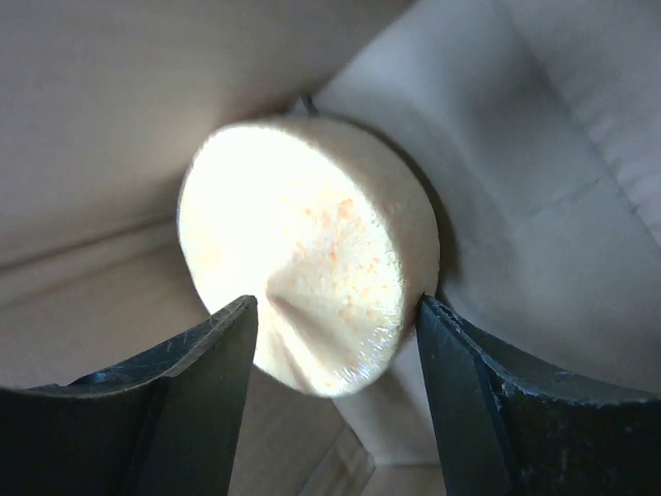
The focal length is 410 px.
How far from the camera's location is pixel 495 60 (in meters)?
0.153

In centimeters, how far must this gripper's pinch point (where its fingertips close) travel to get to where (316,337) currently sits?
1.4

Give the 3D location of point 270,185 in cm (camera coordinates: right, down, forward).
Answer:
(-2.3, -2.4, 13.9)

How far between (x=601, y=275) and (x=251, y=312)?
0.133 metres

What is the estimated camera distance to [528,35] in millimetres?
146

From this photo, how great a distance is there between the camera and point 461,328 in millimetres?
108

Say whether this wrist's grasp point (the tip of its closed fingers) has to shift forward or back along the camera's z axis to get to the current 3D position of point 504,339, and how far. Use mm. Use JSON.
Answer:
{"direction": "forward", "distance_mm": 30}

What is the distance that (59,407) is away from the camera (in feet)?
0.142

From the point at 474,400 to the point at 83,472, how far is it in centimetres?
7.2

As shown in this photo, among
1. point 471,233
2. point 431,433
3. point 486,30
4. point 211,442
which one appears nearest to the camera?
point 211,442

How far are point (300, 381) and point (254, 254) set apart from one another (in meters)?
0.055

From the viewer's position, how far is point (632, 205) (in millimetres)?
146

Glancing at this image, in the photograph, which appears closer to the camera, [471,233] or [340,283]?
[340,283]

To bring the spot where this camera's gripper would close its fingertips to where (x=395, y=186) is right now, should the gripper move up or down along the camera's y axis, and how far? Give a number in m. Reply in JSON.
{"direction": "up", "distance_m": 0.042}

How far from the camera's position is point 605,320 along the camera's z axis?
0.524 ft

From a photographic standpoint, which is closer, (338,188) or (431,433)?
(338,188)

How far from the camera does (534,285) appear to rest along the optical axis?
168 mm

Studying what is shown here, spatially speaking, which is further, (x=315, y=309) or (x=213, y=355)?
(x=315, y=309)

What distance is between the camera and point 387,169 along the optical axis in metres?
0.152

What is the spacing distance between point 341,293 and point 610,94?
117mm

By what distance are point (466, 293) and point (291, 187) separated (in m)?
0.096

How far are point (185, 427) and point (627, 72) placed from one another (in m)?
0.170

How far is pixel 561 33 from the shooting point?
0.142 meters

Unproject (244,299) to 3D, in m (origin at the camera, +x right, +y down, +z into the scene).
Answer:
(-0.031, 0.015, 0.135)

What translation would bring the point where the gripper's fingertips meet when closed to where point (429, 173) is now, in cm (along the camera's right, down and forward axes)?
(4.0, -5.3, 2.6)

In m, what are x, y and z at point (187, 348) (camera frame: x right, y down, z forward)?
(-0.035, 0.022, 0.092)

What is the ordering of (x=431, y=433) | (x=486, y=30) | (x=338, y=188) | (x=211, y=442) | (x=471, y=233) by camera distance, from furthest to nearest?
(x=431, y=433) > (x=471, y=233) > (x=486, y=30) > (x=338, y=188) > (x=211, y=442)
